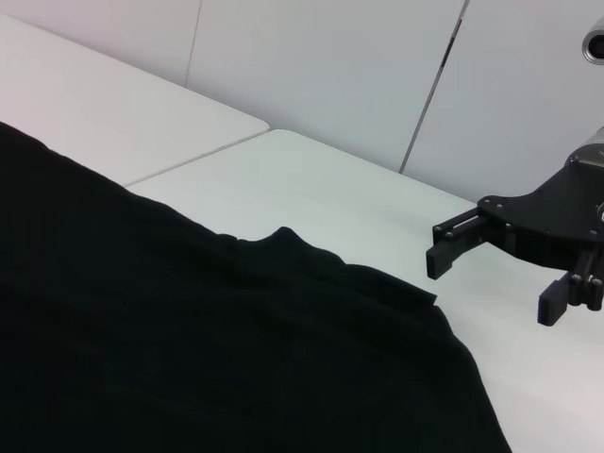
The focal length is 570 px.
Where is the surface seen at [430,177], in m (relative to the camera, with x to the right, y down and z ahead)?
(0.200, -0.078, 0.854)

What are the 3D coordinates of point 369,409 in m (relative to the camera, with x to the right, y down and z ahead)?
(0.048, 0.116, 0.375)

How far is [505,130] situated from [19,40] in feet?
2.440

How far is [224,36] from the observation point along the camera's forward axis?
0.900 metres

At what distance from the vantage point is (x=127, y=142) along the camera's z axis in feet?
2.185

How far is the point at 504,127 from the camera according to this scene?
793 mm

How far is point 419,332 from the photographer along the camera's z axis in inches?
17.92

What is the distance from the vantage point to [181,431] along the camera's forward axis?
322 millimetres

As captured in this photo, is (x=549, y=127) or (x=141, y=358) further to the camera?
(x=549, y=127)

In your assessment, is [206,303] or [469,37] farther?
[469,37]

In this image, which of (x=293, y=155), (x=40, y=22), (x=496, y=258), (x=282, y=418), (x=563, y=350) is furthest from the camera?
(x=40, y=22)

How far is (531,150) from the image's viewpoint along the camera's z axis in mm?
790

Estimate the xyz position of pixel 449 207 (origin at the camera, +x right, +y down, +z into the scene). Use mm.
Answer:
(209, -31, 781)

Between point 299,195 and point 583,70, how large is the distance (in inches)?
15.74

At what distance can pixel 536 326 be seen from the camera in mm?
543

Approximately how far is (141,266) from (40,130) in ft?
0.895

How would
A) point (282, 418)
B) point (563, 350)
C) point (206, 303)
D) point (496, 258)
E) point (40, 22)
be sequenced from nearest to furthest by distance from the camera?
1. point (282, 418)
2. point (206, 303)
3. point (563, 350)
4. point (496, 258)
5. point (40, 22)

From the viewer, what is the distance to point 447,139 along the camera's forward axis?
826 millimetres

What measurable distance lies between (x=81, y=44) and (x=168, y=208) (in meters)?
0.600

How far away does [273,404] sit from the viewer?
14.14 inches

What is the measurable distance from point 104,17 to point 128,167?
0.479m

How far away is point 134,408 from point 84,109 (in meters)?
0.498

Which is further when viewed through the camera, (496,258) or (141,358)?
(496,258)
